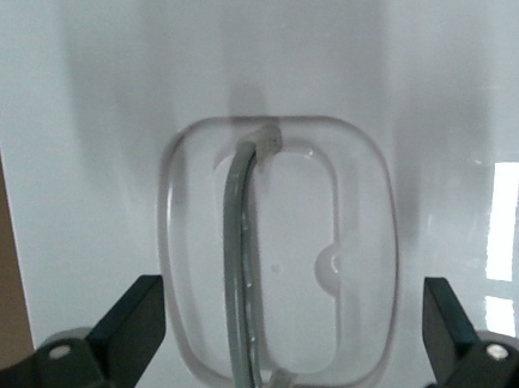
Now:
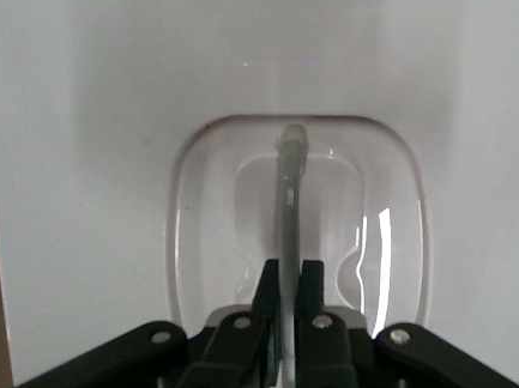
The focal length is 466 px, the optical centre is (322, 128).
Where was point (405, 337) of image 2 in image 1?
on the gripper
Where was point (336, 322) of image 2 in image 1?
on the gripper
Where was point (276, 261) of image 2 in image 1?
moved
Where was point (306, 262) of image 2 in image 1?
moved
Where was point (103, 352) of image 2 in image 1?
on the gripper
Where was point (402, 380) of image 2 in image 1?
on the gripper
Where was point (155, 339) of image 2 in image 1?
on the gripper
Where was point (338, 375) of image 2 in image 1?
on the gripper
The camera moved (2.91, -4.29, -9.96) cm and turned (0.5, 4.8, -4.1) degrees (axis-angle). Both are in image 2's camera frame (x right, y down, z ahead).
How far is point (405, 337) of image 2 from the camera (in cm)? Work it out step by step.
Match in image 1: it moves with the camera, so can't triangulate
Estimated depth ≈ 11.0 cm
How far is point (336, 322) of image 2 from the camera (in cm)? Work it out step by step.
Match in image 1: it moves with the camera, so can't triangulate
Estimated depth ≈ 12.0 cm
